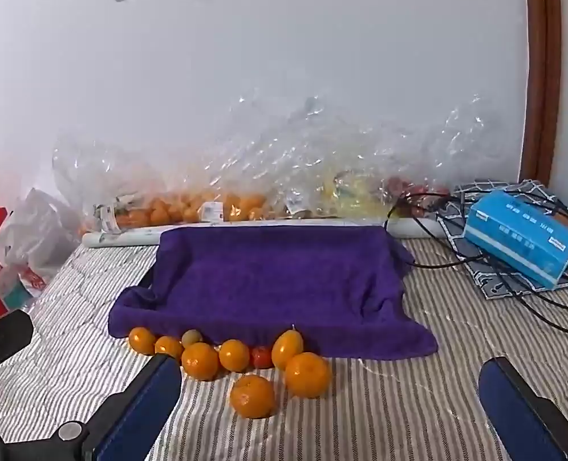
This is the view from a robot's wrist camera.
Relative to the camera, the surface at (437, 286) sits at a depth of 425 mm.
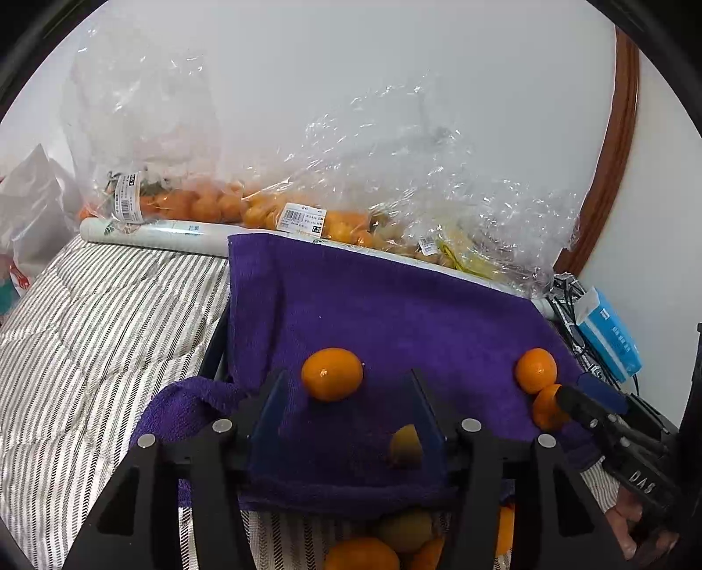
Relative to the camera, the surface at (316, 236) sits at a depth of 296 mm.
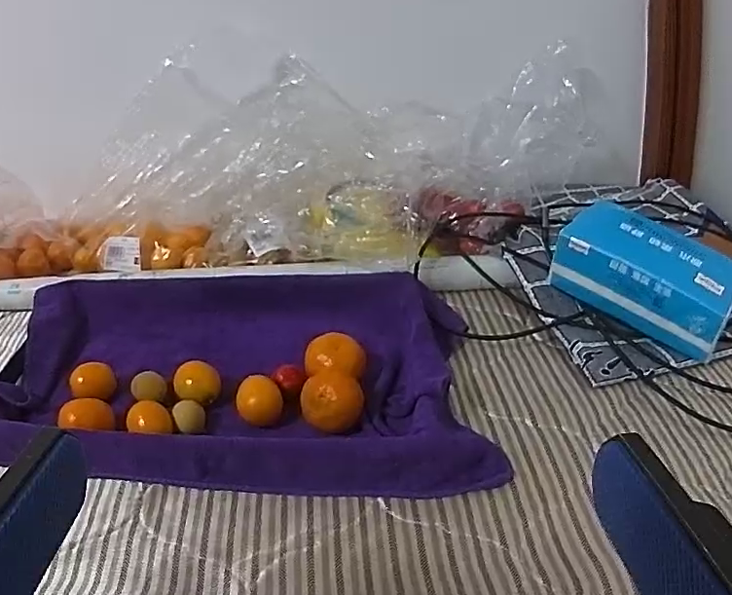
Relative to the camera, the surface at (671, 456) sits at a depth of 361 mm.
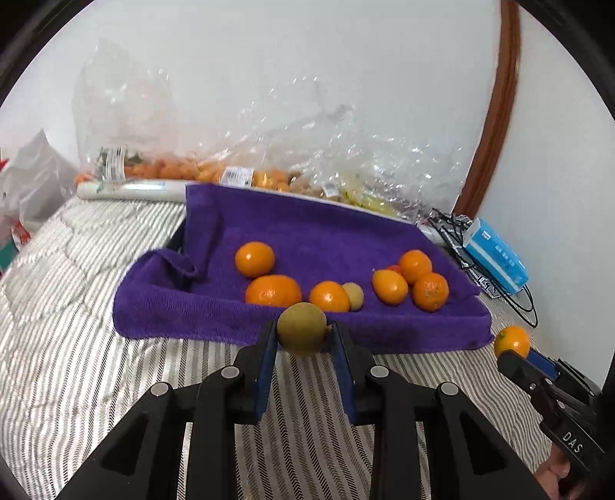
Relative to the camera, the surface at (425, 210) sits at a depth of 343 mm.
